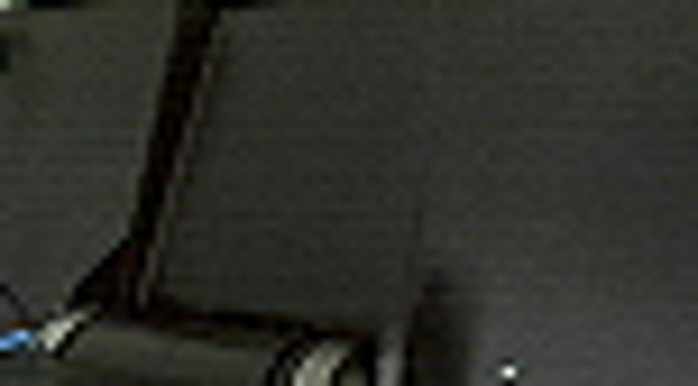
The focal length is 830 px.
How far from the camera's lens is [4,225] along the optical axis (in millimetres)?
569

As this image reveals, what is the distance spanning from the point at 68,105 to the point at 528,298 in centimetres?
34.6

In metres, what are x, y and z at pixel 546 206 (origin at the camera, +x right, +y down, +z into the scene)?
(0.101, 0.007, 0.449)

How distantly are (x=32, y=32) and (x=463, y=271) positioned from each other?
0.382m

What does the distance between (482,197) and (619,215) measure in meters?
0.068

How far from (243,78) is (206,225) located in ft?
0.366

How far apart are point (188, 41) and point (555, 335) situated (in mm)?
317

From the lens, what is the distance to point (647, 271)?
43.2cm

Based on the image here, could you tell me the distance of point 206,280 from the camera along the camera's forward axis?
21.02 inches

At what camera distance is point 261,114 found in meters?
0.569

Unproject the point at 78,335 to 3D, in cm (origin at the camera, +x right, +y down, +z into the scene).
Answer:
(-14.2, 7.5, 42.4)

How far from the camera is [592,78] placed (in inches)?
18.11

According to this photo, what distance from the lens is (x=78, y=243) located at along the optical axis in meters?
0.540

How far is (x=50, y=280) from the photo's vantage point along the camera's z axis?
539mm

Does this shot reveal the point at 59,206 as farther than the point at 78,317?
Yes

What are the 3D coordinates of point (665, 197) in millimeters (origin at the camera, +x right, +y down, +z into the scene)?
(156, 2, 438)

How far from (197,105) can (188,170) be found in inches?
1.91

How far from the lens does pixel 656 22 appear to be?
0.458 m

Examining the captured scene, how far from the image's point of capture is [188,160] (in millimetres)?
572

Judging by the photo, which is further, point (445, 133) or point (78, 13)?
point (78, 13)

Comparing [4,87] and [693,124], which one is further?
[4,87]
